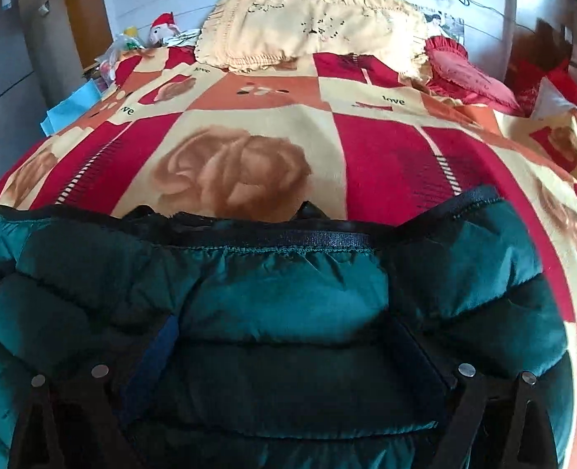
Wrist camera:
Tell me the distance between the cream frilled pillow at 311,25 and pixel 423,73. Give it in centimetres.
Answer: 37.7 centimetres
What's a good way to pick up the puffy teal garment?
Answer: Grip the padded fabric gently and lift.
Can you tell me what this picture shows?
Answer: A shiny dark teal padded garment lies on a bed with a red, cream and orange floral cover, with pillows at the far end.
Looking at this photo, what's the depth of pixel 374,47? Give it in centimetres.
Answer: 60.0 centimetres
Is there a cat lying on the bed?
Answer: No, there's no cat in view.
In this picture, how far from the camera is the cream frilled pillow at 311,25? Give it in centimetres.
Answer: 60.3 centimetres
